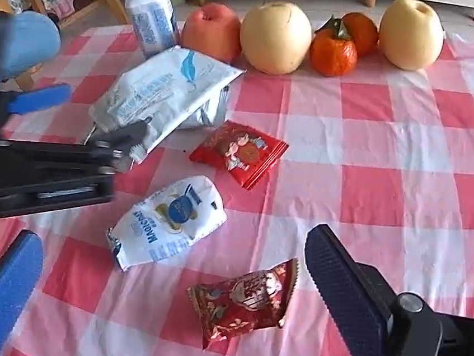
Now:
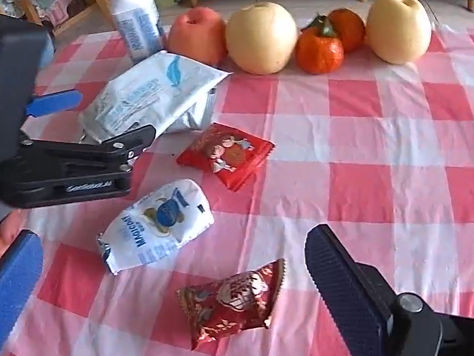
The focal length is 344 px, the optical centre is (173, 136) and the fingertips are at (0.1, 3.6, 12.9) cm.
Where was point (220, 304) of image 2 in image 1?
[233, 303]
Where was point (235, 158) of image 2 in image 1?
[249, 157]
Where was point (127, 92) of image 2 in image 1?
[140, 86]
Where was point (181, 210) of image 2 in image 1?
[194, 207]
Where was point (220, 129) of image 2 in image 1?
[233, 127]
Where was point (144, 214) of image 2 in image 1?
[155, 210]
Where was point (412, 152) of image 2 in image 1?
[423, 158]
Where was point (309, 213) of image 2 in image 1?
[322, 214]
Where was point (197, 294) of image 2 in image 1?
[209, 292]
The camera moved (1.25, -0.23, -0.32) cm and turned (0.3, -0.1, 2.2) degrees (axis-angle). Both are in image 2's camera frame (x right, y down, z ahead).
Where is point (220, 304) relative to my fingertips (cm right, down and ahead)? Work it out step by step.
Match in image 1: (233, 303)
Lens distortion: too large to triangulate
Depth ≈ 19.8 cm
Right of the camera ≈ 3.0 cm
Down from the camera ≈ 10.7 cm
From the fingertips = (right, down, depth) - fingertips = (3.0, 10.7, 19.8) - (0.1, 3.6, 12.9) = (2.9, 7.1, 6.9) cm
If I closed now, would that point be between the fingertips? no
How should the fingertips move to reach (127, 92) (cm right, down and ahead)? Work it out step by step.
Match in image 1: (140, 86)
Lens distortion: small
Without the rotation = (140, 86) rotated by (-0.3, 0.1, -2.2) degrees = (139, 89)
Disparity in x = 139 - 127 = 12 px
Pixels from centre = 139 - 173 = -34 px
Depth = (focal length * move right - pixels from centre * move ahead) / disparity = (344 * 1.25 - (-34) * (-0.32)) / 12 = (430 - 10.88) / 12 = 419.12 / 12 = 34.9 cm
Right of the camera = (x - centre x) * depth / focal length = (127 - 173) * 34.9 / 344 = -4.7 cm
Down from the camera = (y - centre y) * depth / focal length = (92 - 136) * 34.9 / 344 = -4.5 cm
From the fingertips = (right, down, depth) - fingertips = (-4.7, -4.5, 34.9) - (0.1, 3.6, 12.9) = (-4.8, -8.1, 22.0) cm
If I closed now, would that point be between the fingertips? no
